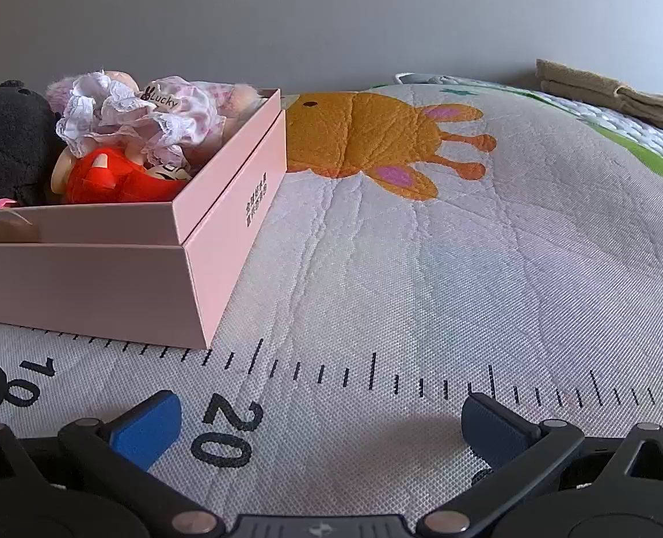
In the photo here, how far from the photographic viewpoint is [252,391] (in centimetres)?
15.9

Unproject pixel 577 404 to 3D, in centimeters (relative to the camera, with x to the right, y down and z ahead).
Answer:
(10.4, 5.5, 15.2)

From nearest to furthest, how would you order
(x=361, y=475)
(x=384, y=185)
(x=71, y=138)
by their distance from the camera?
(x=361, y=475)
(x=71, y=138)
(x=384, y=185)

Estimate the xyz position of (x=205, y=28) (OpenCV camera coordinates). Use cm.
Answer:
(-31.1, -61.0, 92.3)

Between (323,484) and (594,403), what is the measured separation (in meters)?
0.119

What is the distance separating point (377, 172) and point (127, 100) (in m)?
0.200

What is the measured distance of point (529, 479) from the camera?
0.064m

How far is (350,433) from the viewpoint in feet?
0.475

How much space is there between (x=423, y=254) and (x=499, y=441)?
15.0 centimetres

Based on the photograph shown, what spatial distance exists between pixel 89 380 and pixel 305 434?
3.75 inches

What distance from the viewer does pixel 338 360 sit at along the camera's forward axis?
6.85 inches

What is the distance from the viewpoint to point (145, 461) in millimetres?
96

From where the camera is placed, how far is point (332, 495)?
12.4cm

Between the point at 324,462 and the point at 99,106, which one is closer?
the point at 324,462

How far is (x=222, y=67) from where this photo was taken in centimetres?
98.3

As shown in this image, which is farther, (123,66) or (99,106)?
(123,66)

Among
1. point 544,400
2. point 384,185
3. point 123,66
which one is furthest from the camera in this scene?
point 123,66

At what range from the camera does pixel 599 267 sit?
9.25 inches

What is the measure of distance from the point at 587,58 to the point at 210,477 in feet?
4.217

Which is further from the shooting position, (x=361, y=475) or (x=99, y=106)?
(x=99, y=106)

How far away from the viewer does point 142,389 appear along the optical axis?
155 mm

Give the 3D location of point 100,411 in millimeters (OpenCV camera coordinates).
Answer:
(-91, 55, 144)

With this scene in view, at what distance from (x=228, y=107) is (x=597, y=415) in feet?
0.779
